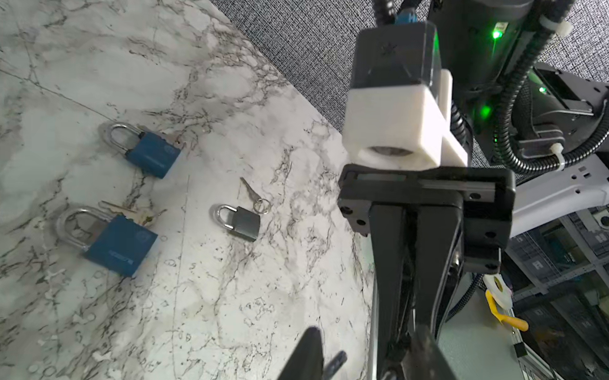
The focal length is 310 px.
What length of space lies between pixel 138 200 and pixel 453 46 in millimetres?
294

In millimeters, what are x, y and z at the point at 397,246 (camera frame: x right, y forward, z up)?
(49, 152, -27)

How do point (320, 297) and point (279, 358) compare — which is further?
point (320, 297)

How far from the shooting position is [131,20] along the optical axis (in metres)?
0.42

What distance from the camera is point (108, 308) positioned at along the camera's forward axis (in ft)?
0.87

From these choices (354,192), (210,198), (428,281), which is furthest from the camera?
(210,198)

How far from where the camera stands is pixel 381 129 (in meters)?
0.10

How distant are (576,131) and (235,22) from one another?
24.70 inches

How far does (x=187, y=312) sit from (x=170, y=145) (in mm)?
157

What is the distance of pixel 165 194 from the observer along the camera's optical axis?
13.19 inches

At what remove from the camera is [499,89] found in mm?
180

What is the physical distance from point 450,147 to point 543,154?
14.1 centimetres

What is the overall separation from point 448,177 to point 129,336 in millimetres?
254

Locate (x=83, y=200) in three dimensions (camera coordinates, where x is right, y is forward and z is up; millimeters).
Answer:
(-174, 290, -6)

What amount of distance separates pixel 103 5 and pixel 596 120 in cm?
53.8

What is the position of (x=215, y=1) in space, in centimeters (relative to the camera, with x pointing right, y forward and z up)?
(-17.0, 63.2, 35.3)

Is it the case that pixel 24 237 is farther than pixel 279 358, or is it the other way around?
pixel 279 358

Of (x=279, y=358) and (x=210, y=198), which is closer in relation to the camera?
(x=279, y=358)

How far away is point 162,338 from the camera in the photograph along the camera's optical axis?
0.27m

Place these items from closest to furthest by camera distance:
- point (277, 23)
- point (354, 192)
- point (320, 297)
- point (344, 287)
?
point (354, 192) < point (320, 297) < point (344, 287) < point (277, 23)

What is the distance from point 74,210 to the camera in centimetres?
27.8

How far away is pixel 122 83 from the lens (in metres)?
0.37

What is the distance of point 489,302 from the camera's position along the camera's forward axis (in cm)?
66.7
